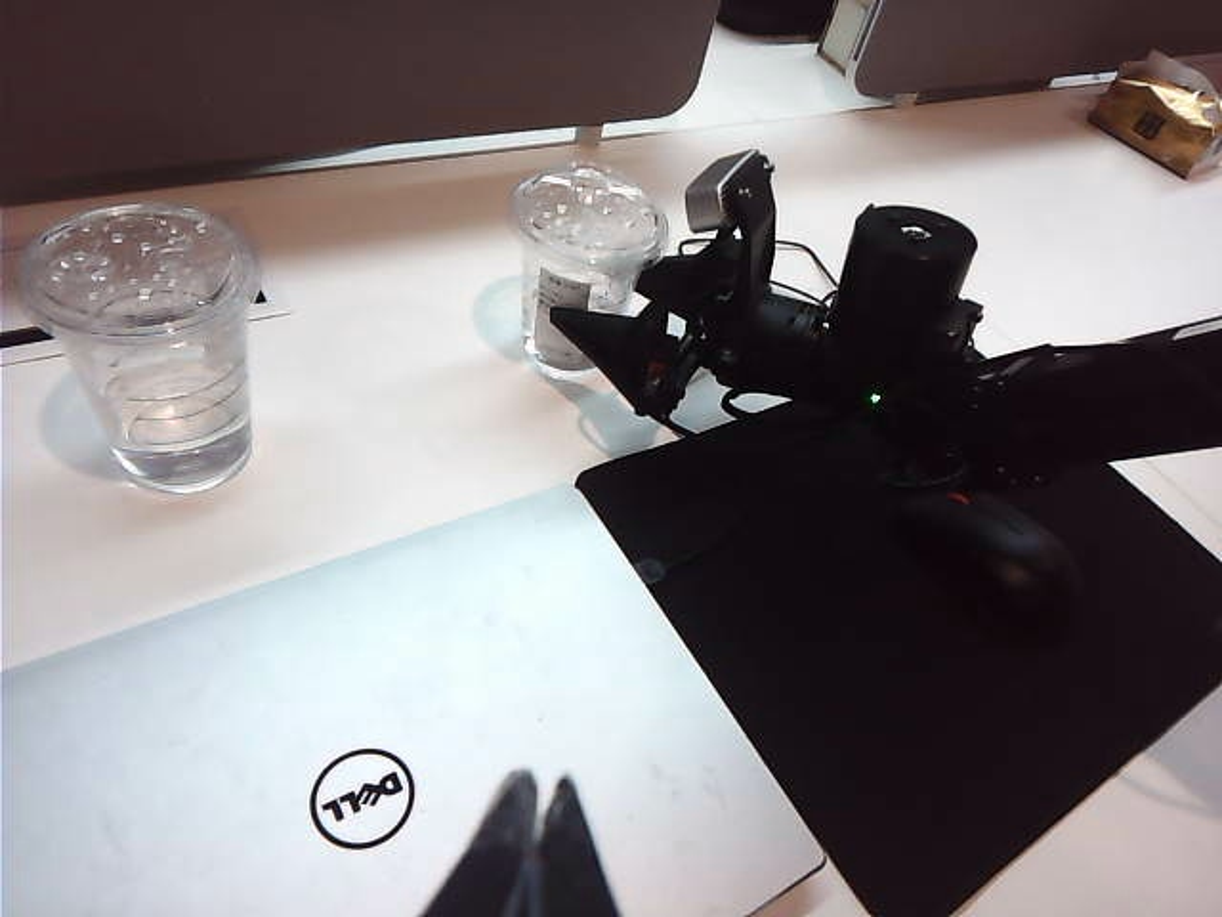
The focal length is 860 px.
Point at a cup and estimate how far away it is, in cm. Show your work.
Location: (142, 287)
Opposite edges: (98, 211), (245, 459)
Size in pixels = sqrt((245 - 98)^2 + (459 - 211)^2) = 288 px
Real size ≈ 13.7 cm
Distance from the camera = focal length * real size / size in pixels = 860 * 13.7 / 288 = 40.9 cm
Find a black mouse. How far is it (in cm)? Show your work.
Location: (995, 554)
Opposite edges: (962, 594), (1018, 510)
Size in pixels = sqrt((1018 - 962)^2 + (594 - 510)^2) = 101 px
Real size ≈ 6.3 cm
Distance from the camera = focal length * real size / size in pixels = 860 * 6.3 / 101 = 53.6 cm
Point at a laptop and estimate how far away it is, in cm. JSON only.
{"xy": [298, 744], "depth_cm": 36.3}
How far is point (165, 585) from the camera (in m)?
0.420
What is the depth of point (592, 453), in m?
0.532
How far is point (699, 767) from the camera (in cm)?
39.0
